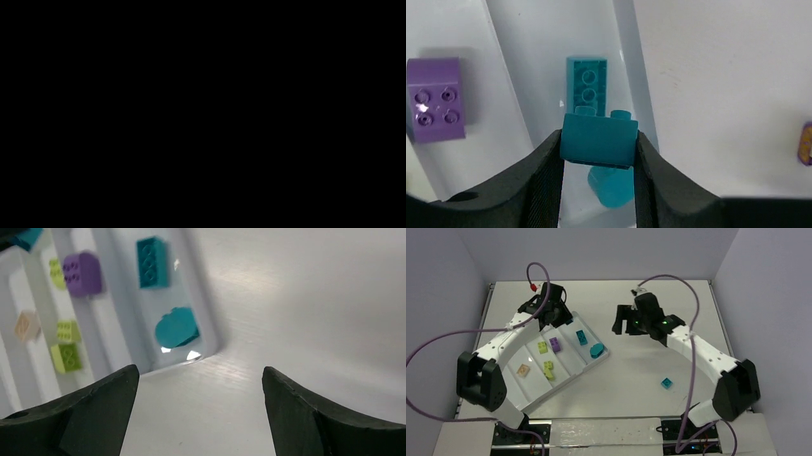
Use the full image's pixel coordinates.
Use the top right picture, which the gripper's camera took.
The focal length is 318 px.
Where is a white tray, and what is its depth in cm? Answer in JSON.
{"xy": [625, 24], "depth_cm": 28.4}
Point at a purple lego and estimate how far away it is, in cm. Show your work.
Location: (436, 99)
Edge pixels: (431, 58), (439, 141)
Span in pixels = √((439 − 431)² + (141 − 58)²) = 83 px
True span ≈ 5.9 cm
Distance from the camera = focal length × true span / span in pixels = 318 × 5.9 / 83 = 22.6 cm
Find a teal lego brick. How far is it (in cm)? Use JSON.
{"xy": [598, 136], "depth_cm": 13.0}
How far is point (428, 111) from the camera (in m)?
0.215
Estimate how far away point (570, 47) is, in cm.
28.4
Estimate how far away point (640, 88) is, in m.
0.300
